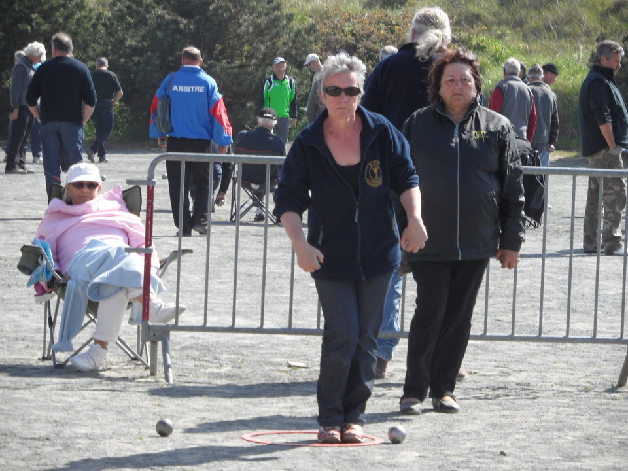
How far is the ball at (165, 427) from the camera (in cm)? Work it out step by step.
Edges: (164, 418), (164, 437)
Physical span ≈ 7.8 cm
Span in the image = 437 - 418 = 19 px
Focal length ≈ 3260 px
Depth = focal length · physical span / span in the image = 3260 · 7.8 / 19 = 1338.3 cm
